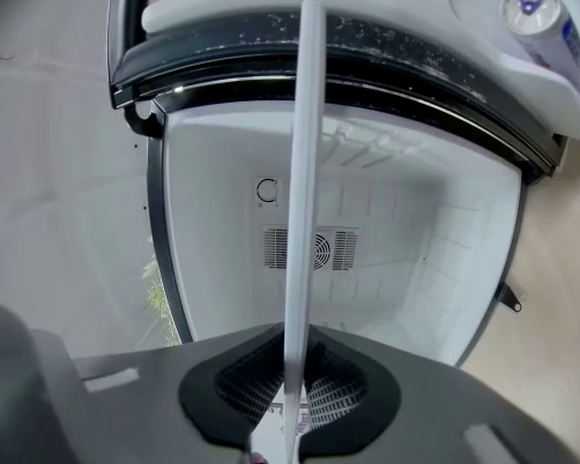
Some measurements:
> What's the difference between how far point (245,187) is and how far the shelf at (302,186) is from the camera?
Roughly 26.8 cm.
> What's the difference between how far point (351,114) is and how far point (329,360) is from the camera?
Roughly 5.3 cm.
> What's the difference between how far point (429,141) is and how far point (255,346) is from the camera?
Roughly 6.5 cm.
